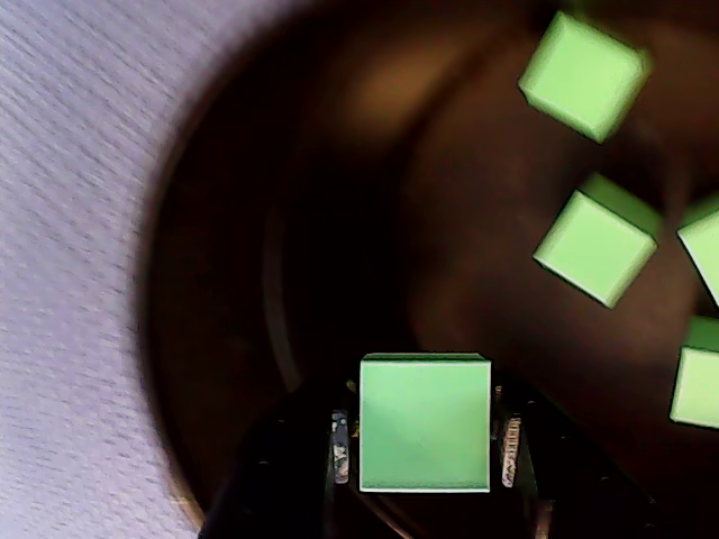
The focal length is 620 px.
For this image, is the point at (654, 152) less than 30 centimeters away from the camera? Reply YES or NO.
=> YES.
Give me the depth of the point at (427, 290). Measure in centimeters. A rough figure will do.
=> 20 centimeters.
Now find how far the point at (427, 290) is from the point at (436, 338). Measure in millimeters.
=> 17 millimeters.
